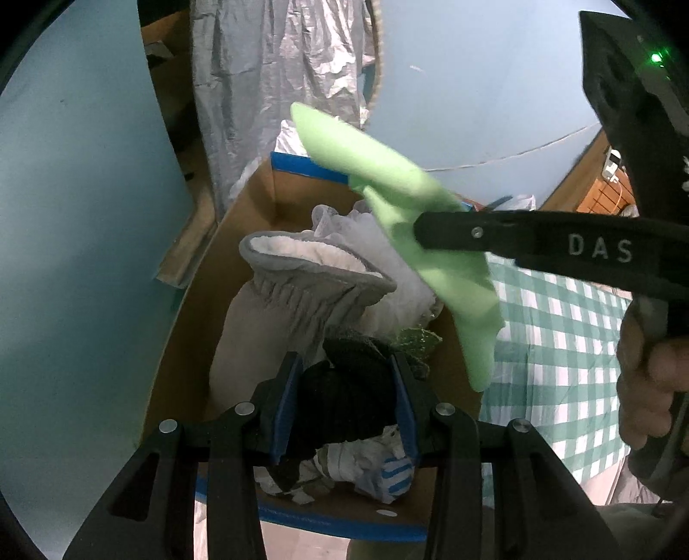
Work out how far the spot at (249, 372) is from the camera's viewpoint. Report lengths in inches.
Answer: about 6.0 in
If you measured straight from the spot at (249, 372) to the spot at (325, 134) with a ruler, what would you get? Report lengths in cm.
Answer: about 13.9 cm
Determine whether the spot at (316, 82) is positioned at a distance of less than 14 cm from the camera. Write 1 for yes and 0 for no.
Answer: 0
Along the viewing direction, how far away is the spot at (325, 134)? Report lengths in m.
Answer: about 0.100 m
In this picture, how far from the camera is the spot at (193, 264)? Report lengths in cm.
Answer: about 27.2 cm
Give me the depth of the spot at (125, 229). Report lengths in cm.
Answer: about 18.1 cm
